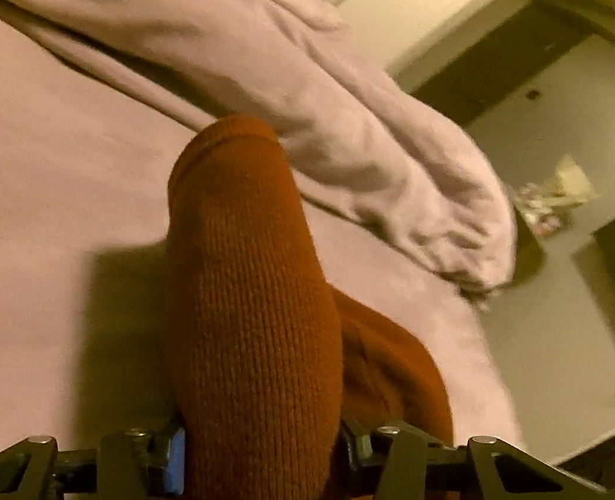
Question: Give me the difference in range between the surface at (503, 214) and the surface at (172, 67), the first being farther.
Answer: 0.407 meters

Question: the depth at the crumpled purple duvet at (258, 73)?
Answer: 0.429 meters

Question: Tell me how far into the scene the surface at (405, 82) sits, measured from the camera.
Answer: 3.713 meters

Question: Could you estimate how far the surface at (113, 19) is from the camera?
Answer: 0.336 meters

